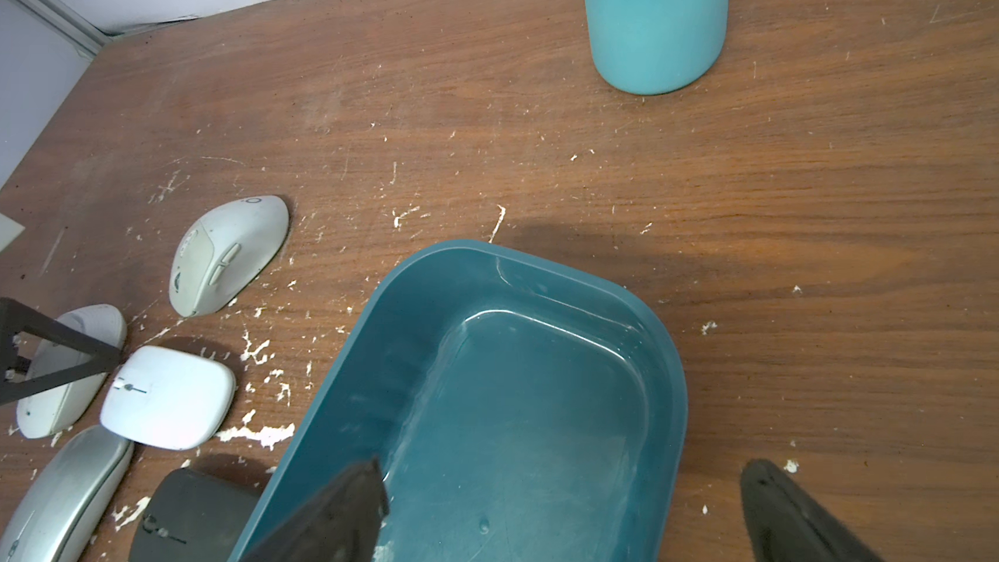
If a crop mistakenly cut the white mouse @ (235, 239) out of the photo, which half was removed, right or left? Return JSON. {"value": "left"}
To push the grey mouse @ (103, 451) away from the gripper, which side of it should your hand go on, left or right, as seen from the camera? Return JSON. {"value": "right"}
